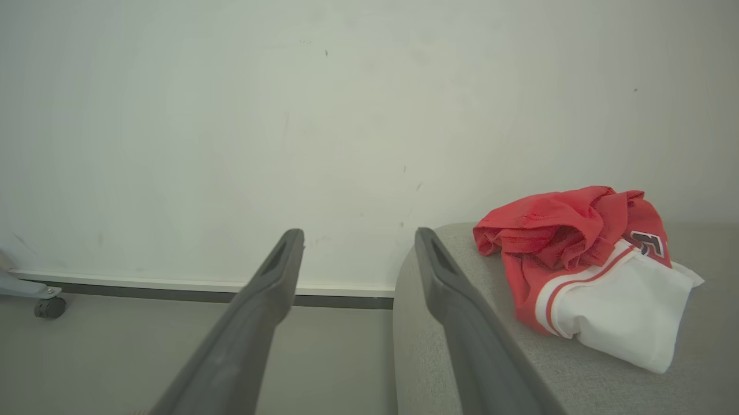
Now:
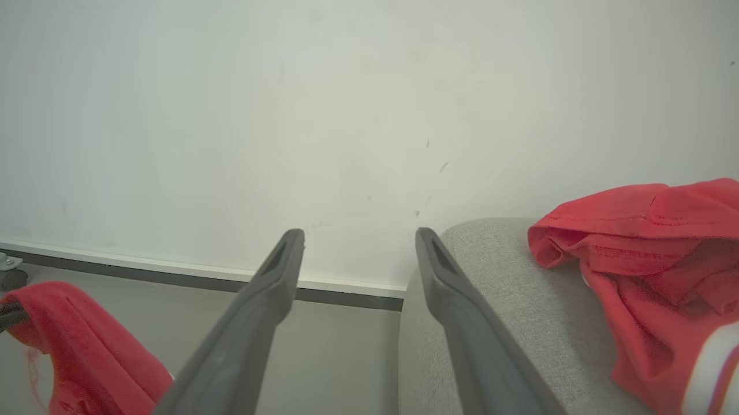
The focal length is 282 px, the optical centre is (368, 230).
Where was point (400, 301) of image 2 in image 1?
[391, 300]
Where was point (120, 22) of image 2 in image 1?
[154, 88]
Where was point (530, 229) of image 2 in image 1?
[473, 229]
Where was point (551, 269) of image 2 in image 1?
[488, 256]
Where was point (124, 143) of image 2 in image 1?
[155, 183]
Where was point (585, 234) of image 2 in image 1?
[500, 229]
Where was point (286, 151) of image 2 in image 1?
[291, 182]
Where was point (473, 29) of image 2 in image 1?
[429, 84]
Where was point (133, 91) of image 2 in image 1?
[163, 141]
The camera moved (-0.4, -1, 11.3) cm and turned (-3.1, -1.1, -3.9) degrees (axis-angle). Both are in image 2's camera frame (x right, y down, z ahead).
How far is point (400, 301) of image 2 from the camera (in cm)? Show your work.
Same point in image 1: (391, 300)
Lens distortion: small
Without the rotation = (391, 300) rotated by (3.1, 1.1, 3.9) degrees = (392, 286)
Shift in y = 286 − 301 = -15 px
Pixels from centre = 286 − 230 = 56 px
Depth = (focal length × move down − pixels from centre × move ahead) / shift = (282 × (-1) − 56 × 11.3) / (-15) = (-282 − 632.8) / (-15) = -914.8 / (-15) = 61.0 cm
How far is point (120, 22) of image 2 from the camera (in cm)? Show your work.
Same point in image 1: (154, 88)
Lens distortion: too large to triangulate
Depth ≈ 40.3 cm
